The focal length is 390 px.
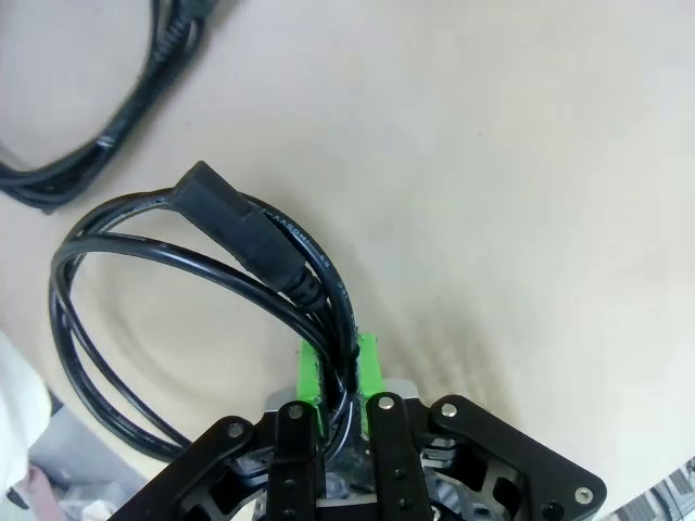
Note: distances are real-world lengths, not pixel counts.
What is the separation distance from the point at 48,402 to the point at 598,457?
510mm

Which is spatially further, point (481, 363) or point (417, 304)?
point (481, 363)

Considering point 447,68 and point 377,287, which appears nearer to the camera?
point 447,68

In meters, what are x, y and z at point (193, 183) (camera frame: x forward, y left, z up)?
(0.104, 0.044, 0.023)

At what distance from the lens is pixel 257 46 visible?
0.15 metres

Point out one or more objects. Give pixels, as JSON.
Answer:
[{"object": "cables", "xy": [261, 233]}]

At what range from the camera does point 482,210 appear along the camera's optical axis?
0.19 m

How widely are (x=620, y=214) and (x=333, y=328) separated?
7.26 inches

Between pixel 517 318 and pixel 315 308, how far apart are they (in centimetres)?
14.4

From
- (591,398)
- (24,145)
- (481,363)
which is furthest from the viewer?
(591,398)

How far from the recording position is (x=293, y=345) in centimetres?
22.2

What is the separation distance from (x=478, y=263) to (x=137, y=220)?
0.596ft

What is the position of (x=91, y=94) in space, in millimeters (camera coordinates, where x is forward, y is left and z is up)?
(153, 128, 85)

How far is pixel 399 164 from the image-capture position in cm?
17.9

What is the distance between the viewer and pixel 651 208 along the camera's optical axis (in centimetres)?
19.4

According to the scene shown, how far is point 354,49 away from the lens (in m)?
0.15

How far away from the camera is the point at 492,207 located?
0.626ft

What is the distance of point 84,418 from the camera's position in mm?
247
